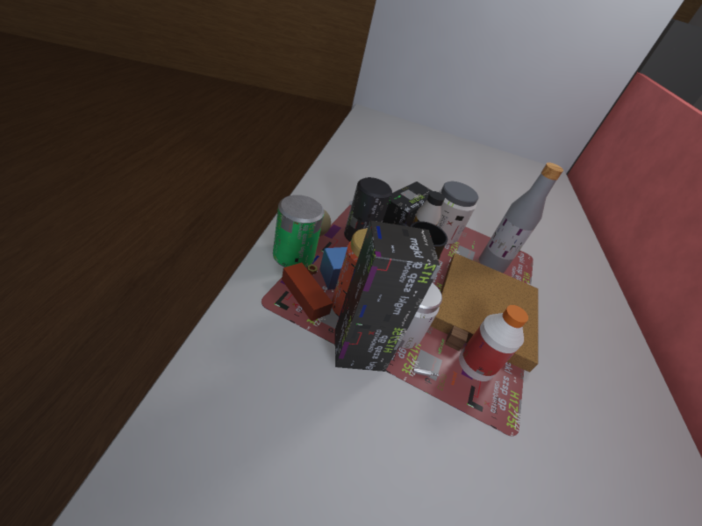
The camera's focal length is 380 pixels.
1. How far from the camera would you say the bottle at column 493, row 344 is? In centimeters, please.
52.1
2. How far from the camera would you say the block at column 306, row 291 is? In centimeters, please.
58.8
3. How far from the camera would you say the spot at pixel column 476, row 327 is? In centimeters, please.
61.6
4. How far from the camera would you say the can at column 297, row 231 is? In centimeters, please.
59.4
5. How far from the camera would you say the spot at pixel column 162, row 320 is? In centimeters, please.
122.8
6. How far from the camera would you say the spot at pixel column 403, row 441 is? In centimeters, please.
47.7
